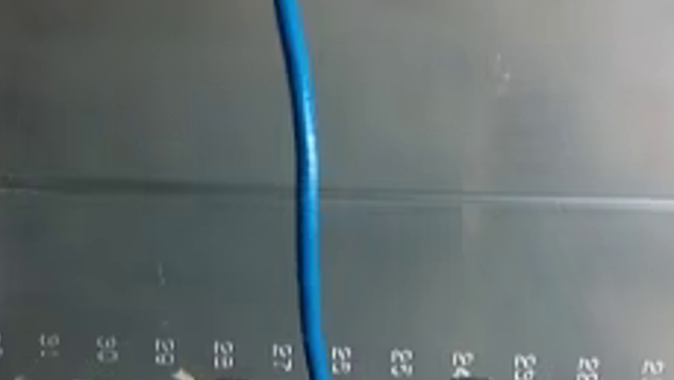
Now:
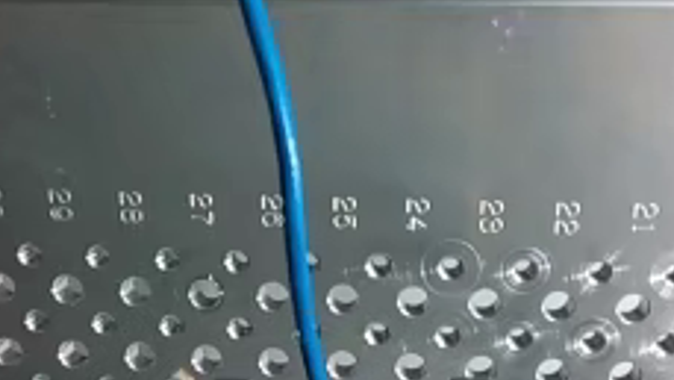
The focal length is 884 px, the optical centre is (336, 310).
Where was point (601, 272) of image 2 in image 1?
out of view
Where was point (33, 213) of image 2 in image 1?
[142, 358]
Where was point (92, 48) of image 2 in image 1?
[198, 229]
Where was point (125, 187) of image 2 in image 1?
[219, 338]
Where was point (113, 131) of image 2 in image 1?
[211, 294]
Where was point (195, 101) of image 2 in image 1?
[280, 272]
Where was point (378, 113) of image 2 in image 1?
[431, 284]
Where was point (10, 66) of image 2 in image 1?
[129, 241]
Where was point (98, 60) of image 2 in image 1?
[202, 238]
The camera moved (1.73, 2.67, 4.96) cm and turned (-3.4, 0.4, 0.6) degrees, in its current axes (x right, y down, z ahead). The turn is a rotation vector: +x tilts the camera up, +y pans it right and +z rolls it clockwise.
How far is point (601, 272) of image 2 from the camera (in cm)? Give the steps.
Match in image 1: out of view, so can't triangulate
Estimated depth ≈ 24.4 cm
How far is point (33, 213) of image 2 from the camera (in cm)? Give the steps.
Match in image 1: (142, 358)
Lens distortion: small
With the camera's turn undone = (142, 358) rotated by (3.4, -0.4, -0.6) degrees = (136, 308)
Shift in x = 136 - 33 = 103 px
Pixels from centre = 136 - 336 = -200 px
Depth = (focal length × move right - pixels from centre × move ahead) / shift = (884 × 1.73 - (-200) × 4.96) / 103 = (1529.32 - (-992)) / 103 = 2521.32 / 103 = 24.5 cm
